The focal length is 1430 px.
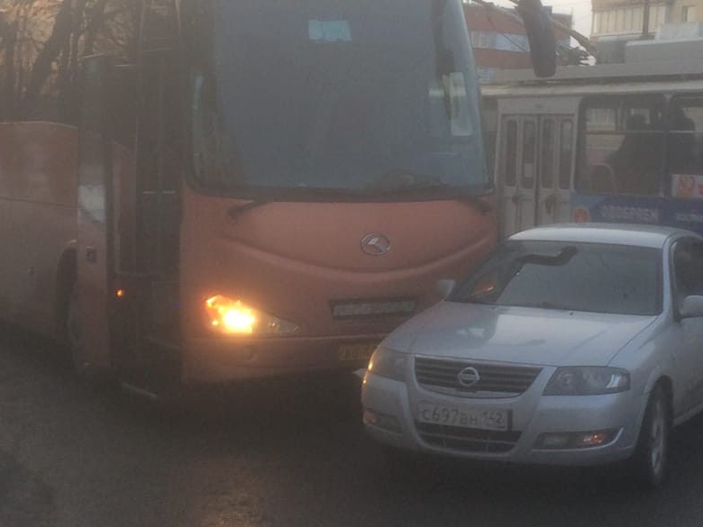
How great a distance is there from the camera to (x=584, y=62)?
20.5m

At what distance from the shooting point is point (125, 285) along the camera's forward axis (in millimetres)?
10237

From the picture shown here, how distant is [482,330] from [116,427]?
3226 millimetres

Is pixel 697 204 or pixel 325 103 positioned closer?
pixel 325 103

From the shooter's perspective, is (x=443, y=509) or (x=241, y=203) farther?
(x=241, y=203)

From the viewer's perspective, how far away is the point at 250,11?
9.76 meters

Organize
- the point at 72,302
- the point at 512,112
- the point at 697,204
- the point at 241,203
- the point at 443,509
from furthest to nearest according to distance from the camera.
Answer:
the point at 512,112 → the point at 697,204 → the point at 72,302 → the point at 241,203 → the point at 443,509

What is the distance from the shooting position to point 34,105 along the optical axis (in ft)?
40.2

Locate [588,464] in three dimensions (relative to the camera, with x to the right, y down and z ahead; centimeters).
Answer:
(132, 111, 793)

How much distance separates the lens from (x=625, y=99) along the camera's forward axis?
1576cm

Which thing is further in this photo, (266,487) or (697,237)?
(697,237)

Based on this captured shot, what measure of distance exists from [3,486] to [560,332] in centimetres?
344

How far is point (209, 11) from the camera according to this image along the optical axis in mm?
9662

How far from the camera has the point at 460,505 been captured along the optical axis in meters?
8.04

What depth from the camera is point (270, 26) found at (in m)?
9.80

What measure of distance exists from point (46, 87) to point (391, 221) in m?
3.64

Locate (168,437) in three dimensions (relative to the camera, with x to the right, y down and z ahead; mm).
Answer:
(-1278, 1213, 10199)

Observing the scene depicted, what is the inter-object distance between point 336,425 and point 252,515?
2.61 meters

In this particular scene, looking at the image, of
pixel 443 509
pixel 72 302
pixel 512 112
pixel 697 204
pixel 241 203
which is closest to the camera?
pixel 443 509

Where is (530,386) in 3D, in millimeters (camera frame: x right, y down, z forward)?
(997, 685, 7957)

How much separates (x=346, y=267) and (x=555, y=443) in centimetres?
242

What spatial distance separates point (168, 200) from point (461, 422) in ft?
9.21

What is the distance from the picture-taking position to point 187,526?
25.5ft
